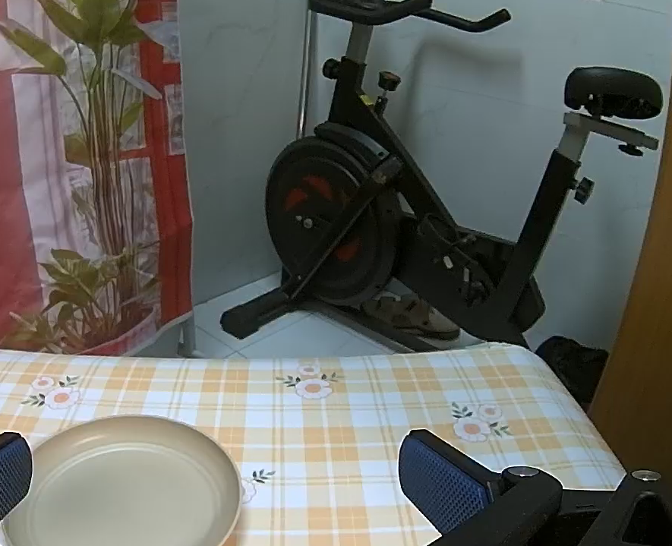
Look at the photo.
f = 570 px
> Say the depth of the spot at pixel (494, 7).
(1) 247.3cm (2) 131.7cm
(2)
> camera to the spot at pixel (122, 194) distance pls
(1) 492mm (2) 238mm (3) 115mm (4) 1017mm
(4)
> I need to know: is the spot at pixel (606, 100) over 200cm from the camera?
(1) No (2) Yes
(1)
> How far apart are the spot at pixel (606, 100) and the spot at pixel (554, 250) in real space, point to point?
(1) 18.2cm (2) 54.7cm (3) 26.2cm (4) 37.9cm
(2)
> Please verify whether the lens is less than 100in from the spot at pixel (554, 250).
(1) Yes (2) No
(1)
